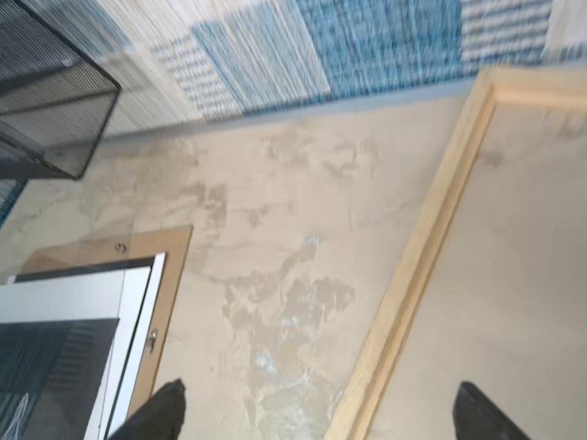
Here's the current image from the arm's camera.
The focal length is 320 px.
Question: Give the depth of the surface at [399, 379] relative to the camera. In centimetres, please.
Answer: 21.4

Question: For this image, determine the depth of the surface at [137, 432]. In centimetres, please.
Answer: 7.7

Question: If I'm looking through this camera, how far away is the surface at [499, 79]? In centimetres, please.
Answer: 25.4

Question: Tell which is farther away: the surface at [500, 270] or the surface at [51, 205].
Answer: surface at [51, 205]

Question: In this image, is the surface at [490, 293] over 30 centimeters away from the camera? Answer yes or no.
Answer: no

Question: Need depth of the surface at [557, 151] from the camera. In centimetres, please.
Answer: 22.8

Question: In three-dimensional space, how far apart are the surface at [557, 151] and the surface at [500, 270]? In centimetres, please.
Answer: 10.0

